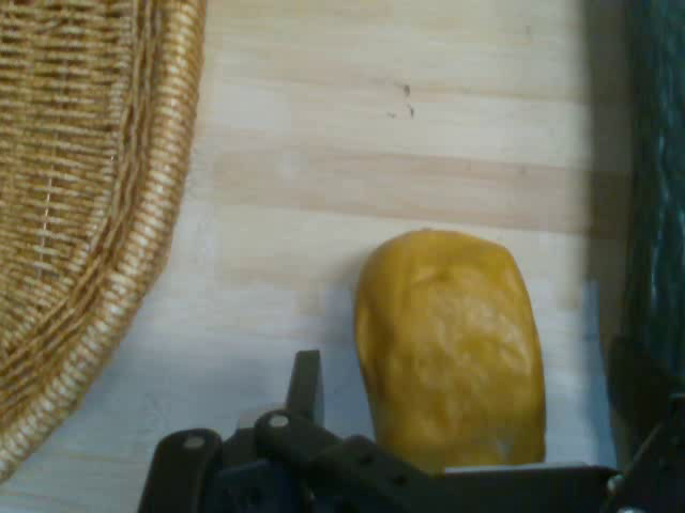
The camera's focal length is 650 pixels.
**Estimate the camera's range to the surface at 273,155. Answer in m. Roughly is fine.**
0.24 m

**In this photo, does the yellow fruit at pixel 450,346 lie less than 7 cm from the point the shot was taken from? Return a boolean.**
false

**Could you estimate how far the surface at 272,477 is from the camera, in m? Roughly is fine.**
0.12 m

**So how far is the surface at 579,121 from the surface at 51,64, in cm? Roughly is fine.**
19 cm

